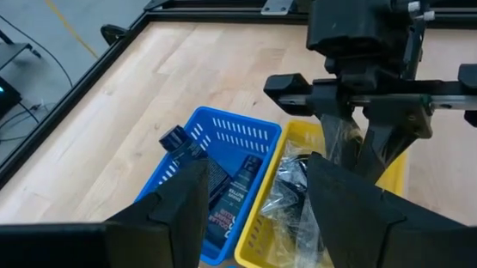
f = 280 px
Q: fingertip offset to the bottle at pixel x=223, y=213 in gripper frame, in meters? Leave out the unit. Use signs: + is left and up and forward.
=> 0.018, -0.144, 0.148
the yellow basket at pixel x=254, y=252 less than 0.08m from the end effector fingertips
Write 1 for yes and 0 for no.
=> 0
